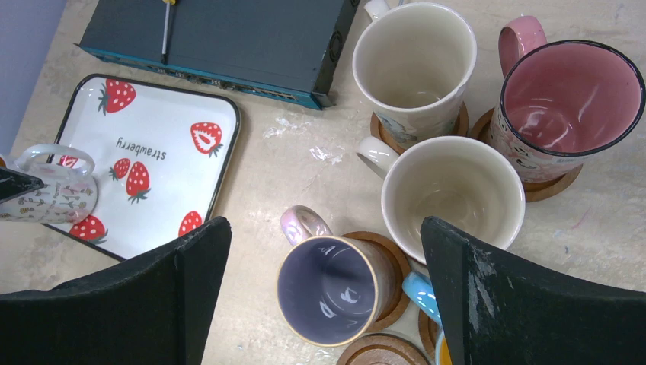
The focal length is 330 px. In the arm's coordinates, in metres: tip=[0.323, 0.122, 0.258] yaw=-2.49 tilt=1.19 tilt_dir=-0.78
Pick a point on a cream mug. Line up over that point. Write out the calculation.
Cream mug: at (416, 49)
Where the gripper would land: (397, 255)
Offset right in the image ≈ 0.042 m
Offset up in the image ≈ 0.173 m
Image right, in the arm's axes = (cos(yaw), sin(yaw)) = (cos(-2.49), sin(-2.49)) = (-0.795, -0.606)
Image up, in the arm's axes = (-sin(yaw), cos(yaw)) = (0.606, -0.795)
Move = offset right × image right + offset up × image up = 0.042 × (-0.795, -0.606) + 0.173 × (0.606, -0.795) = (0.071, -0.163) m
Goal = tip + move = (0.323, 0.122) + (0.071, -0.163) = (0.394, -0.041) m
Length of the move = √(0.071² + (-0.163)²) = 0.178 m
Already lined up (within 0.02 m)? 0.178 ≥ 0.02, so no
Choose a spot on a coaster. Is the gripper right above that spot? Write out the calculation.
Coaster: at (393, 311)
Where the gripper would land: (397, 255)
Offset right in the image ≈ -0.008 m
Offset up in the image ≈ -0.058 m
Image right, in the arm's axes = (cos(yaw), sin(yaw)) = (cos(-2.49), sin(-2.49)) = (-0.795, -0.606)
Image up, in the arm's axes = (-sin(yaw), cos(yaw)) = (0.606, -0.795)
Move = offset right × image right + offset up × image up = -0.008 × (-0.795, -0.606) + (-0.058) × (0.606, -0.795) = (-0.029, 0.051) m
Goal = tip + move = (0.323, 0.122) + (-0.029, 0.051) = (0.294, 0.173) m
Length of the move = √((-0.029)² + 0.051²) = 0.059 m
Lined up (within 0.02 m)? 0.059 ≥ 0.02, so no
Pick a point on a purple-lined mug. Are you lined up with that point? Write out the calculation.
Purple-lined mug: at (337, 284)
Where the gripper would land: (397, 255)
Offset right in the image ≈ -0.067 m
Offset up in the image ≈ -0.030 m
Image right, in the arm's axes = (cos(yaw), sin(yaw)) = (cos(-2.49), sin(-2.49)) = (-0.795, -0.606)
Image up, in the arm's axes = (-sin(yaw), cos(yaw)) = (0.606, -0.795)
Move = offset right × image right + offset up × image up = -0.067 × (-0.795, -0.606) + (-0.030) × (0.606, -0.795) = (0.035, 0.064) m
Goal = tip + move = (0.323, 0.122) + (0.035, 0.064) = (0.358, 0.186) m
Length of the move = √(0.035² + 0.064²) = 0.073 m
Lined up (within 0.02 m)? 0.073 ≥ 0.02, so no
